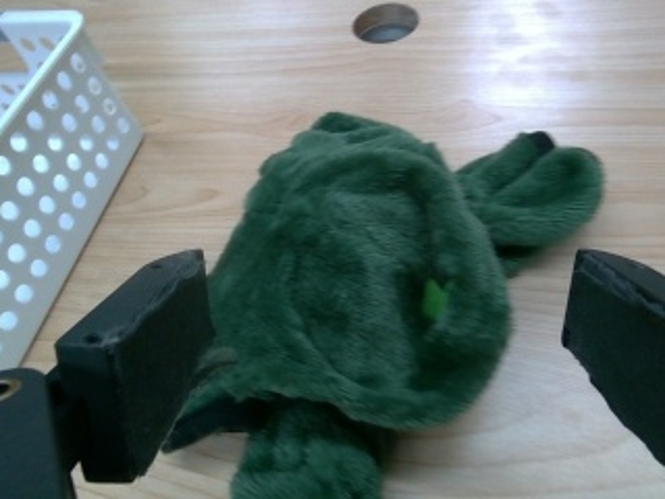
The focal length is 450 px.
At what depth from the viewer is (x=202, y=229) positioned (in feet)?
0.859

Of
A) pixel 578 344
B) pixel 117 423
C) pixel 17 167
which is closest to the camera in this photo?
pixel 117 423

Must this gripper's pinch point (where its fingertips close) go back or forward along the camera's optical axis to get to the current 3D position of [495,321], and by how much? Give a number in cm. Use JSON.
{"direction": "forward", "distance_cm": 3.2}

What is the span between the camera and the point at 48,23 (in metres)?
0.256

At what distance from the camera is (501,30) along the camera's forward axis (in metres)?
0.301

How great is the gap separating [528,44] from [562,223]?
158 millimetres

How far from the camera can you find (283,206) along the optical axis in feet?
0.626

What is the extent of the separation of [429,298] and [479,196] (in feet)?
0.219

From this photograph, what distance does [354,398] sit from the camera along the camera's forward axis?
144mm

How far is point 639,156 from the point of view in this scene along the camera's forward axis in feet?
0.751

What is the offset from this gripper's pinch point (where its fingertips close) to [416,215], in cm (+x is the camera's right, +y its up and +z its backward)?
(2.0, 2.0, -6.7)

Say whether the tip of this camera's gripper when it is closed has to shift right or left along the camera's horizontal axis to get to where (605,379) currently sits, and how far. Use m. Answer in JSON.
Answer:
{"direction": "right", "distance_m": 0.037}

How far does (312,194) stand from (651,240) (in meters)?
0.160

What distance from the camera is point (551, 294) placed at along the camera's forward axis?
20.2 centimetres

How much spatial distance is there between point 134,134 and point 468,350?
0.848 feet

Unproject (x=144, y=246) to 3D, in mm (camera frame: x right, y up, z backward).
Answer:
(-108, 2, -264)

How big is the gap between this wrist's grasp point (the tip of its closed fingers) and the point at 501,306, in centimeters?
5.6

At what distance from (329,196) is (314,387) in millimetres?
77

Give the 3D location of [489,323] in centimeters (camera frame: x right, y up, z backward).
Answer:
(5.1, -2.4, -14.4)

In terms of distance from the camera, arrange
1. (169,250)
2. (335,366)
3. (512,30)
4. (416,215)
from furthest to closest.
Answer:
(512,30) → (169,250) → (416,215) → (335,366)

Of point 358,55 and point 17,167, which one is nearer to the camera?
point 17,167

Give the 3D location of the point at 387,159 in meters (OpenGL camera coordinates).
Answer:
(0.023, 0.037, -0.184)

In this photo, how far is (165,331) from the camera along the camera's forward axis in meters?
0.076

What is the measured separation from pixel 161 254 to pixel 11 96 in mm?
171

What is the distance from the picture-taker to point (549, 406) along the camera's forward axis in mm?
178

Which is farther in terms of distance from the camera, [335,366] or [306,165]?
[306,165]

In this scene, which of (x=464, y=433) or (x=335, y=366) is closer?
(x=335, y=366)
